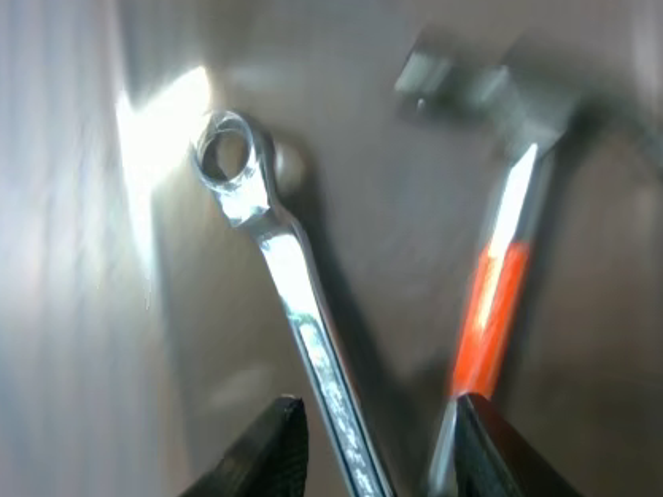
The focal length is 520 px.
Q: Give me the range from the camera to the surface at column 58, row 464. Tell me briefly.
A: Around 6.0 in.
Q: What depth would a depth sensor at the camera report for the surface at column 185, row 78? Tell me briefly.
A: Close to 5.3 in.
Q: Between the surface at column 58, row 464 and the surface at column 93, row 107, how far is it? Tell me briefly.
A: 4.0 in
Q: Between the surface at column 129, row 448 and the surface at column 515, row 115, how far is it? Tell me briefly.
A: Straight line: 5.4 in.
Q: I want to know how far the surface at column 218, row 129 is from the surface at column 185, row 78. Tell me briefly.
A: Around 0.6 in.
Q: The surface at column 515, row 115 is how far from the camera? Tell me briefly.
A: Around 4.7 in.
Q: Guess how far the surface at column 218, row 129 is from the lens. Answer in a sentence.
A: I'd say 5.3 in.
